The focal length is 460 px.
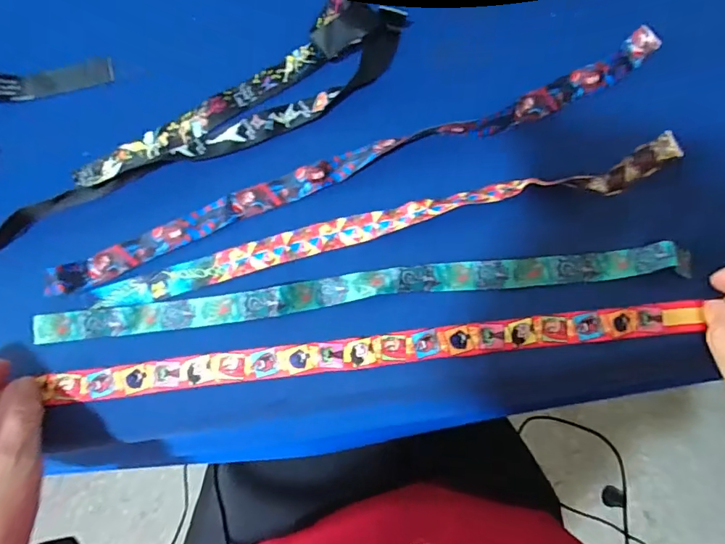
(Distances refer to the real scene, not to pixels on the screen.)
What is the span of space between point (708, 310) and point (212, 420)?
0.35m

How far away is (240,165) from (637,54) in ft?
0.96

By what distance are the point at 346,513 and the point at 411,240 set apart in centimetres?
22.3

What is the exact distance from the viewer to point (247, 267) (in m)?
0.31

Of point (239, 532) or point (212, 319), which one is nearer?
point (212, 319)

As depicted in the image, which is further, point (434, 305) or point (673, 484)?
point (673, 484)

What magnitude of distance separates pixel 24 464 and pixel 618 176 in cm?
40.2

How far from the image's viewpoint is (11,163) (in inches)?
12.86

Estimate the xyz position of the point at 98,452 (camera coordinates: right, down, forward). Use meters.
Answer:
(-0.208, 0.142, 0.359)

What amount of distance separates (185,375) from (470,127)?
0.25 metres

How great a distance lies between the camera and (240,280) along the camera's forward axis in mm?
312

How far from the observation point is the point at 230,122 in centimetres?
32.1

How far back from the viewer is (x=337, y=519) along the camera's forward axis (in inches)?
14.06

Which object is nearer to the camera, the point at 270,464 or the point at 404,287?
the point at 404,287

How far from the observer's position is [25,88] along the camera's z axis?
32.0cm

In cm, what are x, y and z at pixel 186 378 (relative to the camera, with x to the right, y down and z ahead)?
(-11.6, 7.0, 30.2)

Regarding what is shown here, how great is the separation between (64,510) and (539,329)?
1096 millimetres

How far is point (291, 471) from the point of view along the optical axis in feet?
1.22

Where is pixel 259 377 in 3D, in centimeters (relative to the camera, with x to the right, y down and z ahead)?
(-6.8, 7.0, 30.3)

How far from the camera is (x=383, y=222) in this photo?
0.31 m

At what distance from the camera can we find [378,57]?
1.066ft

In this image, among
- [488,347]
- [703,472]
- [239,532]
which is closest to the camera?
[488,347]

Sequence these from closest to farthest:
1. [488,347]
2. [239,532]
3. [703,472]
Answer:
[488,347] < [239,532] < [703,472]
